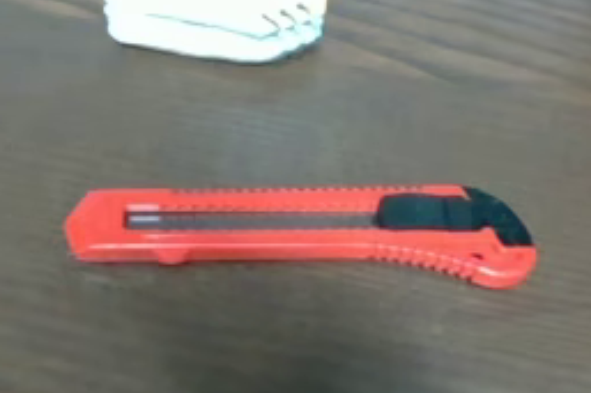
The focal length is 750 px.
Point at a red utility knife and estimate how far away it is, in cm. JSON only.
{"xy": [447, 228], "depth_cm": 24.0}
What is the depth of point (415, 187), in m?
0.250
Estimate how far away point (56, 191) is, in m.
0.241
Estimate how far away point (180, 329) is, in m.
0.220
